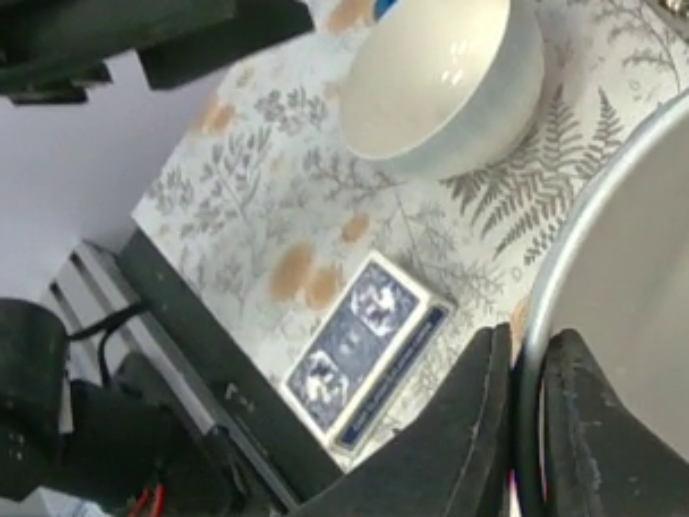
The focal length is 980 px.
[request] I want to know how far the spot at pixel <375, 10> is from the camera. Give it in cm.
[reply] 65.0
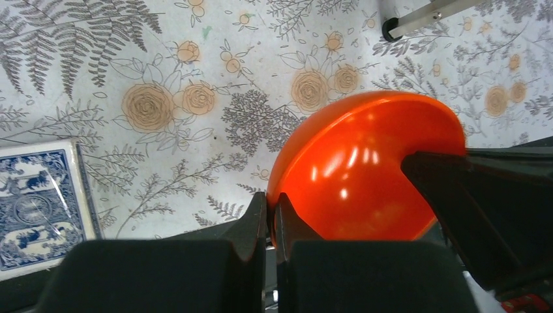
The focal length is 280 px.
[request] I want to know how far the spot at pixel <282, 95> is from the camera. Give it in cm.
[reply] 26.5
